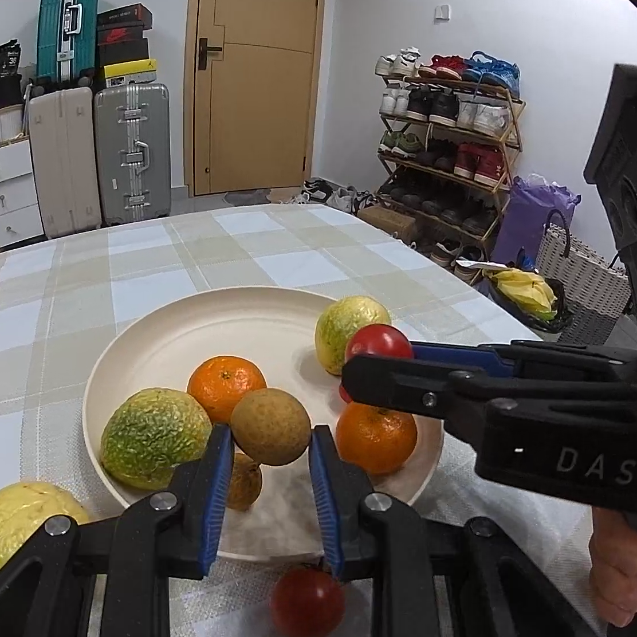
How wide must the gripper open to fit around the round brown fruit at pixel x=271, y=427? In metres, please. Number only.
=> 0.032
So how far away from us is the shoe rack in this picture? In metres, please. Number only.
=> 1.124
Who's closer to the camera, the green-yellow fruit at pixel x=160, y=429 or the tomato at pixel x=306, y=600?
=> tomato
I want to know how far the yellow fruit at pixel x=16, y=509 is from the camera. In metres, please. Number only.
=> 0.107
